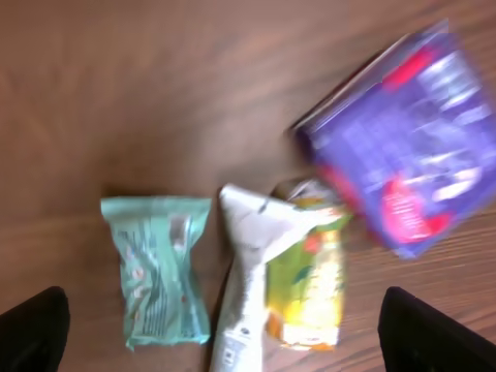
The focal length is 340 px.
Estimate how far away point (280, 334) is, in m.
0.273
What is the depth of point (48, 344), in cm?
8.5
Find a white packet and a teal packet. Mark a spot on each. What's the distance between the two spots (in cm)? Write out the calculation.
White packet: pixel (269, 223), depth ≈ 24.7 cm
Teal packet: pixel (158, 222), depth ≈ 26.5 cm
Offset in the image plane ≈ 8.4 cm
Depth offset = 26.5 - 24.7 = 1.8 cm
Distance = sqrt(offset in the image plane^2 + depth offset^2) = sqrt(8.4^2 + 1.8^2) = 8.6 cm
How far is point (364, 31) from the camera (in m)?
0.282
